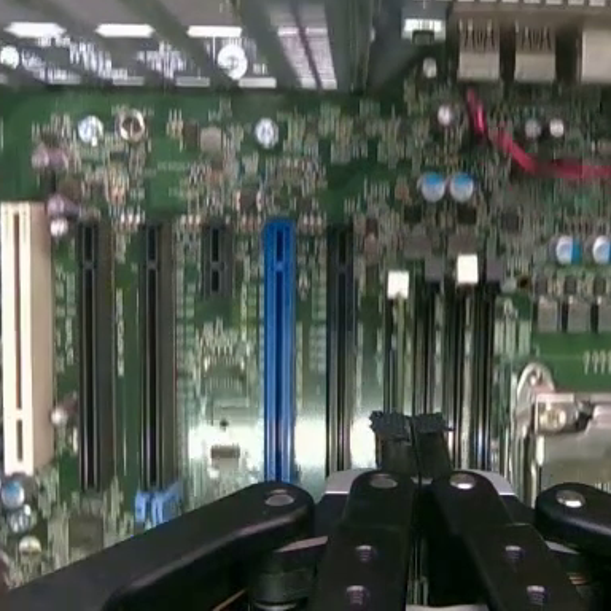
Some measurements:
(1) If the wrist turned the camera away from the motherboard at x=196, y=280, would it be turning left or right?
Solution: Right
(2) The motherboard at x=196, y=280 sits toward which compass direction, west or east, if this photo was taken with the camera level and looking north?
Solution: West
